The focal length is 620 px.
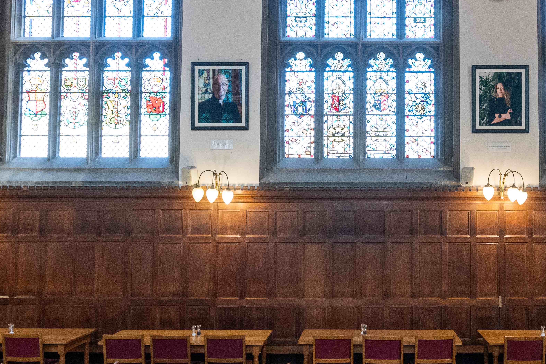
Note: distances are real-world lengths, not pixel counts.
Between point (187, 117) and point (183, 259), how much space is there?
224 cm

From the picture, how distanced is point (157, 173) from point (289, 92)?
2.49 metres

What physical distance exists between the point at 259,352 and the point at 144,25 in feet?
18.5

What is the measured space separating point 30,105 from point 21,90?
0.30 meters

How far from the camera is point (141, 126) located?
10.7m

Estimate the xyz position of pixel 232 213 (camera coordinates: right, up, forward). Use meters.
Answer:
(-0.62, -0.48, 10.01)

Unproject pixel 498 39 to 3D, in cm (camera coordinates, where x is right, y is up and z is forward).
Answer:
(361, 228, 951)

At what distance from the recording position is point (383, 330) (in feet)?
31.0

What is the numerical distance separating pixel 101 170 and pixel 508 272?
669cm

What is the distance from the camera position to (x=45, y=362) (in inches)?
392

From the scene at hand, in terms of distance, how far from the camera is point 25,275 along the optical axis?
1044cm

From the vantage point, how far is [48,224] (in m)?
10.4

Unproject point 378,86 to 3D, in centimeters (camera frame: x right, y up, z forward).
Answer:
(176, 159, 1015)

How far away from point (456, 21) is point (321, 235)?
4079mm

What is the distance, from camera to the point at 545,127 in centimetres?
970

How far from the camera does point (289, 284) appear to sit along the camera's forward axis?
32.4ft

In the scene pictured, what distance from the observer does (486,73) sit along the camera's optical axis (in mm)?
9487

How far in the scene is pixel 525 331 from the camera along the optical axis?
907 cm
